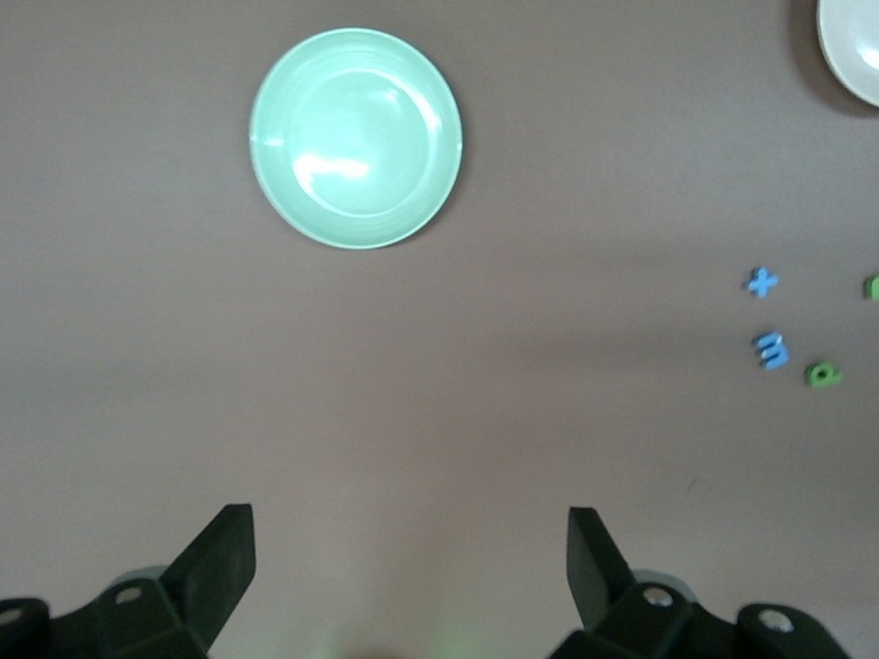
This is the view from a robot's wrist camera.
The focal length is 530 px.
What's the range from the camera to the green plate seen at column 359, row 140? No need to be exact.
The green plate seen at column 359, row 140 sits about 52 centimetres away.
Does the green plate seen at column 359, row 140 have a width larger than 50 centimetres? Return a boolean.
False
